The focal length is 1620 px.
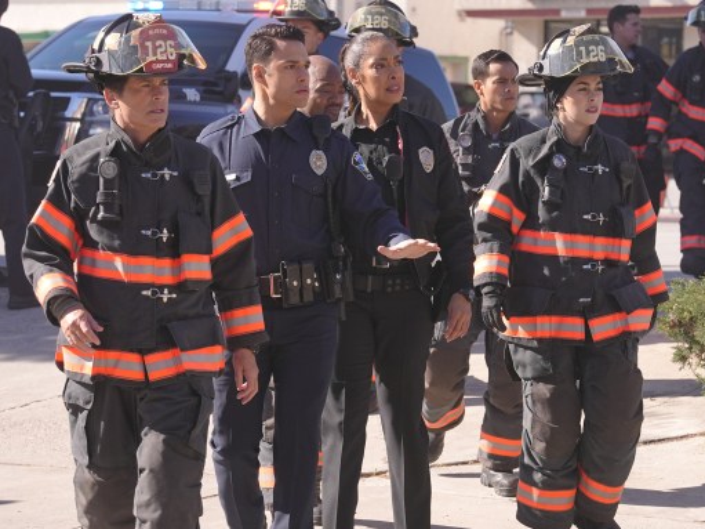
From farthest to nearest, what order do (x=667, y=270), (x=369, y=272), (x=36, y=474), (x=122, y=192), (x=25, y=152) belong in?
1. (x=667, y=270)
2. (x=25, y=152)
3. (x=36, y=474)
4. (x=369, y=272)
5. (x=122, y=192)

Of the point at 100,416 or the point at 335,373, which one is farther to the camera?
the point at 335,373

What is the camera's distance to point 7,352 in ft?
30.2

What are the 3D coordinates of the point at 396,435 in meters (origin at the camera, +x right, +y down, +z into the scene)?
(0.15, 0.57, 5.45)

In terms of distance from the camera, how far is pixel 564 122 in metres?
5.60

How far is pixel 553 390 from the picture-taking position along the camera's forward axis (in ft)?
18.1

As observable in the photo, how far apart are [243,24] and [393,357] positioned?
6368 millimetres

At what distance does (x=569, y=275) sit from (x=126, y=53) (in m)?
1.77

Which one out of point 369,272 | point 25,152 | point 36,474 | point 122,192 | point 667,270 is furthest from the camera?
point 667,270

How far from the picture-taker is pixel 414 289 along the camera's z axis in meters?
5.54

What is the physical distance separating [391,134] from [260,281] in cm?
83

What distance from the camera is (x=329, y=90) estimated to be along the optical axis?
6047 mm

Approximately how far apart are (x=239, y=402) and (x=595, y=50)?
67.2 inches

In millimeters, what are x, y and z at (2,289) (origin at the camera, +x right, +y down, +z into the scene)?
(-2466, 175, 11408)

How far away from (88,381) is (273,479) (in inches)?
41.3

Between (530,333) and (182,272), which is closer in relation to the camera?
(182,272)

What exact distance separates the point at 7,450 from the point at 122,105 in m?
2.93

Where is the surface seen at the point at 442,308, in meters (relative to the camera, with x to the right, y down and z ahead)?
(0.31, 0.15, 5.56)

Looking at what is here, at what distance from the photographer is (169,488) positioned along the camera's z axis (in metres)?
4.48

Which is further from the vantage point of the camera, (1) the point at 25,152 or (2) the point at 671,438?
(1) the point at 25,152

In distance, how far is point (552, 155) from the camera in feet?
18.2

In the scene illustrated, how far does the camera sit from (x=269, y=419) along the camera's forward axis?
601 cm

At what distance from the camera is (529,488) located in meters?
5.60
